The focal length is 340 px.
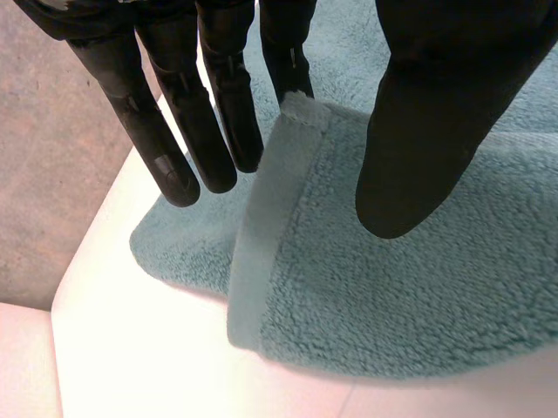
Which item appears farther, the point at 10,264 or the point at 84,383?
the point at 10,264

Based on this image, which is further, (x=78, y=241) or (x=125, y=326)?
(x=78, y=241)

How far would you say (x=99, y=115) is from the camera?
54.7 cm

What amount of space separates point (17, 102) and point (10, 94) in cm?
1.1

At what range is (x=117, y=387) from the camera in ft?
0.973

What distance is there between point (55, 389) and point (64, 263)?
23.9 centimetres

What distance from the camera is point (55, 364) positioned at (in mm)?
426

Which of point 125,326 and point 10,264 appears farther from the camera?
point 10,264

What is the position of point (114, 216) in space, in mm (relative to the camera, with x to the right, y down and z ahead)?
(-242, 7, 498)

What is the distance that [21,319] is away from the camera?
49.1 centimetres

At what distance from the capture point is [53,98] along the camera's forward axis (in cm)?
50.6

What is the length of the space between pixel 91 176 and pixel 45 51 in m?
0.189

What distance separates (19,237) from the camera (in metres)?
0.525

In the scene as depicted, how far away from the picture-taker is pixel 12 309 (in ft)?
1.658

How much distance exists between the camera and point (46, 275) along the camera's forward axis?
559mm

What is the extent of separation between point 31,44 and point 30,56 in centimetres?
1.5

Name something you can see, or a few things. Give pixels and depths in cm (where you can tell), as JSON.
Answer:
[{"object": "towel", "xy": [419, 287]}, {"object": "table", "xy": [131, 365], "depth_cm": 29.5}]

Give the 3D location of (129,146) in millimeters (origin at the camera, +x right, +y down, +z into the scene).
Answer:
(-257, -112, 583)
